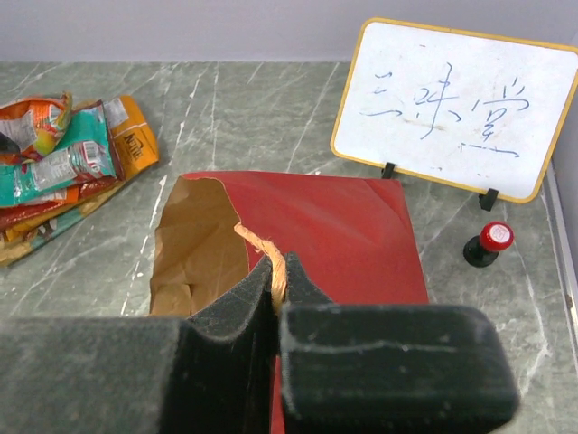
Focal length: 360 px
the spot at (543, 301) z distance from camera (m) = 0.457
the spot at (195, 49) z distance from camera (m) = 0.706
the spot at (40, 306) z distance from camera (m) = 0.528
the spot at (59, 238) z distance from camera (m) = 0.576
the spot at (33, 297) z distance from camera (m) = 0.536
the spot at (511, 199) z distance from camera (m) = 0.492
